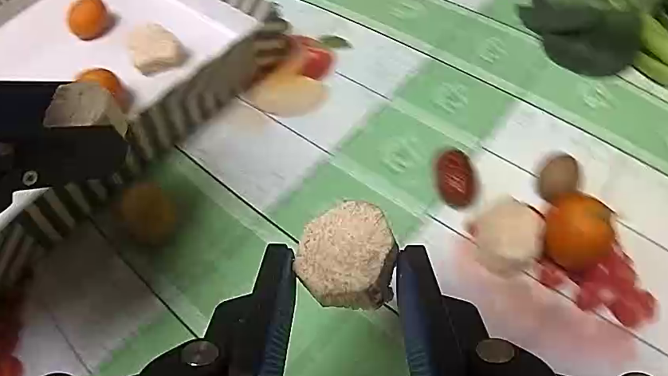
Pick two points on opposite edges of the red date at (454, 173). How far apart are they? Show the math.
Real size ≈ 2.8 cm
Opposite edges: (451, 148), (460, 209)
Size in the image = sqrt((460 - 451)^2 + (209 - 148)^2) = 62 px
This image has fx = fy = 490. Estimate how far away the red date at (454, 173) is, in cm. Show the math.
Depth = focal length * real size / size in the image = 490 * 2.8 / 62 = 22.1 cm
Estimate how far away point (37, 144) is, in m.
0.127
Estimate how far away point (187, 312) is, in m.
0.187
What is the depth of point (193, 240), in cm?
21.1
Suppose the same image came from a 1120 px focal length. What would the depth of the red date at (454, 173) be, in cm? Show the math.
Depth = focal length * real size / size in the image = 1120 * 2.8 / 62 = 50.6 cm
